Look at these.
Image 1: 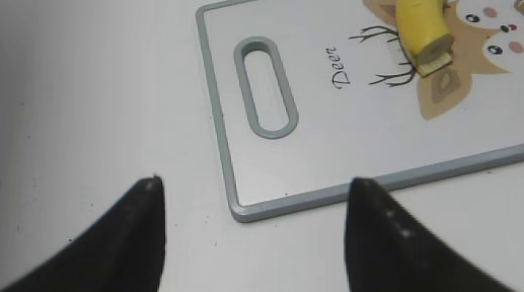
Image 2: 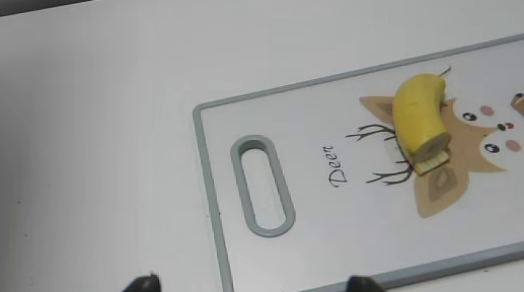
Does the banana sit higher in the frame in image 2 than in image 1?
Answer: no
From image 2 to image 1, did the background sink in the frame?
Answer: no
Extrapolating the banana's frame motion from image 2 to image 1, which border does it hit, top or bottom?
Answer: top
